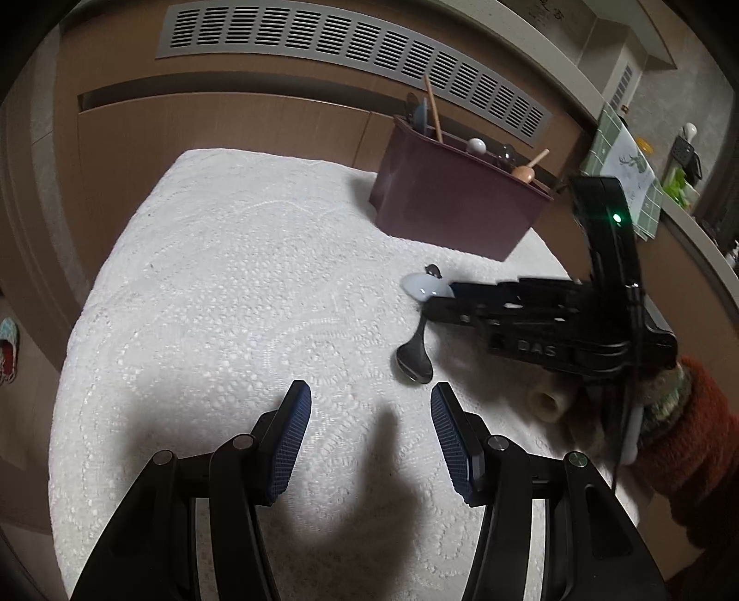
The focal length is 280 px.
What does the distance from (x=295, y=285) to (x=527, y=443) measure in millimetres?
196

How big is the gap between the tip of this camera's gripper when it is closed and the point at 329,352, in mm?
43

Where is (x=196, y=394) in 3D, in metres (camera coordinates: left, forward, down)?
(0.087, 0.119, 0.041)

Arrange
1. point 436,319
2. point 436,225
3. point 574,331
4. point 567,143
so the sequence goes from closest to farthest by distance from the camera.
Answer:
1. point 574,331
2. point 436,319
3. point 436,225
4. point 567,143

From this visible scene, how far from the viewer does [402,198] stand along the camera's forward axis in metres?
0.242

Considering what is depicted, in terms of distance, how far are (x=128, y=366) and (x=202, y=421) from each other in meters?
0.055

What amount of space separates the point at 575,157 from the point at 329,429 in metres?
0.625

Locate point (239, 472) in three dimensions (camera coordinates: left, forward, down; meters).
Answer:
(0.035, 0.062, 0.043)

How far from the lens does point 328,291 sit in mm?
195

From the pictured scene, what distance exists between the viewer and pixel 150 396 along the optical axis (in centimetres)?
10.7

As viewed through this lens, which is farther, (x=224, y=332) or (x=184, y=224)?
(x=184, y=224)

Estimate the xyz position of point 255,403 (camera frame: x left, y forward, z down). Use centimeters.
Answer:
(5.8, 12.9, 4.6)

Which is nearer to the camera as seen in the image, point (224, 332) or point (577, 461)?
point (577, 461)

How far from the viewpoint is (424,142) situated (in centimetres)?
19.9

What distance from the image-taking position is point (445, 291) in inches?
9.29

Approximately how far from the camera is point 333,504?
109 millimetres

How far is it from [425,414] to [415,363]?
0.033 m

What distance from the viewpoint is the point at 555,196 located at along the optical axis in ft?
1.542

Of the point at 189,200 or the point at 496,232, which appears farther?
the point at 496,232

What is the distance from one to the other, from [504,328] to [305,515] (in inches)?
5.34

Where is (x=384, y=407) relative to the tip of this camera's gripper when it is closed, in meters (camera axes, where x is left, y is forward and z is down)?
(-0.008, 0.022, 0.018)

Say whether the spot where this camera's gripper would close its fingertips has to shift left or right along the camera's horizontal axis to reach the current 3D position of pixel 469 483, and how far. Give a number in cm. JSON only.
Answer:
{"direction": "right", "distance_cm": 2.8}

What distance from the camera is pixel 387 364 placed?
0.172 meters

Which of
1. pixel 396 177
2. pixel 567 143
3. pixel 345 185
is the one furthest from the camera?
pixel 567 143

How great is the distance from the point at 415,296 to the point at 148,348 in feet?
0.627

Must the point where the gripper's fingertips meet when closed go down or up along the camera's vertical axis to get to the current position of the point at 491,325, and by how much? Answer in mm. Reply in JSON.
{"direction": "up", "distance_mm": 27}

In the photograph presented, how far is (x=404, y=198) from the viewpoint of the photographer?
0.242 m
